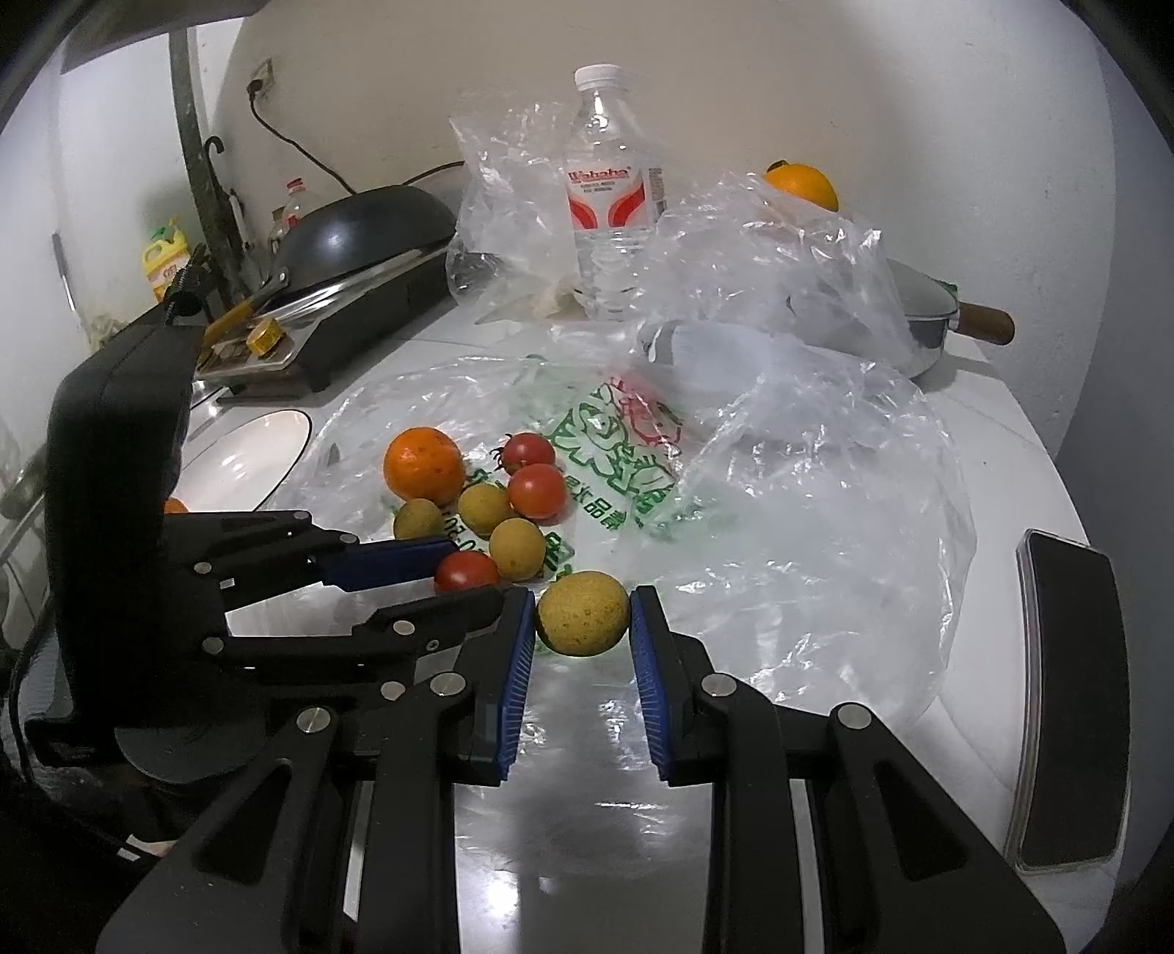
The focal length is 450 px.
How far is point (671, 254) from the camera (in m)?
0.22
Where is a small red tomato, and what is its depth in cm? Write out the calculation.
Position in the image: (536, 492)
Opposite edges: (507, 491), (566, 491)
Apparent span = 566 - 507 = 59 px
Physical span ≈ 2.9 cm
Depth = focal length * physical span / apparent span = 450 * 2.9 / 59 = 22.1 cm
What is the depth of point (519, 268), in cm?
38.3
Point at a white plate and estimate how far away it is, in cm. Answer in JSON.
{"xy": [242, 468], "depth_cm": 31.3}
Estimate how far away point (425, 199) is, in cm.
51.4
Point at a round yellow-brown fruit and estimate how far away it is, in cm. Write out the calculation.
Position in the image: (580, 607)
Opposite edges: (537, 613), (628, 613)
Apparent span = 628 - 537 = 91 px
Physical span ≈ 2.4 cm
Depth = focal length * physical span / apparent span = 450 * 2.4 / 91 = 11.9 cm
